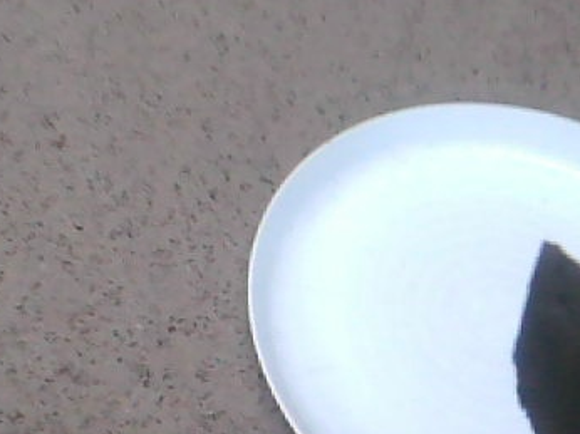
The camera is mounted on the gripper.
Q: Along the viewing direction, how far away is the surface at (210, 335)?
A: 30.3 cm
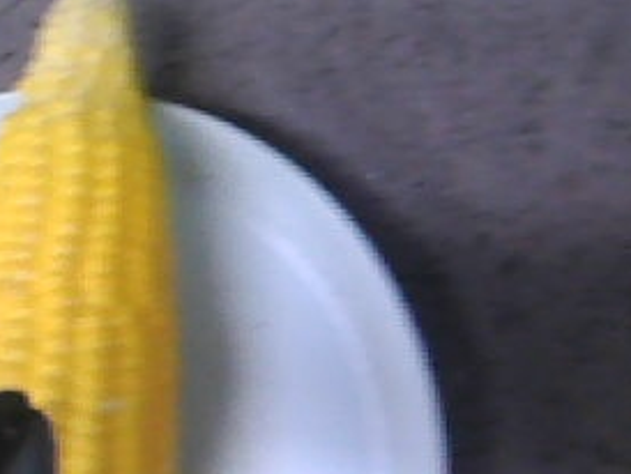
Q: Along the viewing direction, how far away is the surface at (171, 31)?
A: 27.7 cm
